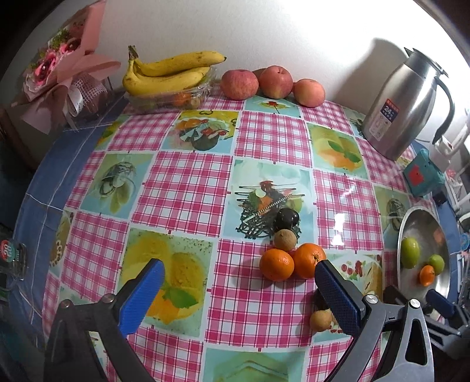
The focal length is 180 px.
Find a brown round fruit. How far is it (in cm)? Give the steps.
Location: (285, 240)
Opposite edges: (273, 235), (296, 244)
Size in pixels = sqrt((296 - 273)^2 + (244 - 235)^2) = 25 px
Real size ≈ 2.7 cm
Distance from the camera = focal length * real size / size in pixels = 180 * 2.7 / 25 = 19.4 cm
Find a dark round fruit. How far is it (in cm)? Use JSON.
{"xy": [287, 219], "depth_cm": 20.3}
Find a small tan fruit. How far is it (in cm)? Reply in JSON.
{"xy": [321, 320], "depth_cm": 15.1}
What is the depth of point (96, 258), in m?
0.186
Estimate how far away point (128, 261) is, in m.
0.190
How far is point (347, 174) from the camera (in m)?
0.261
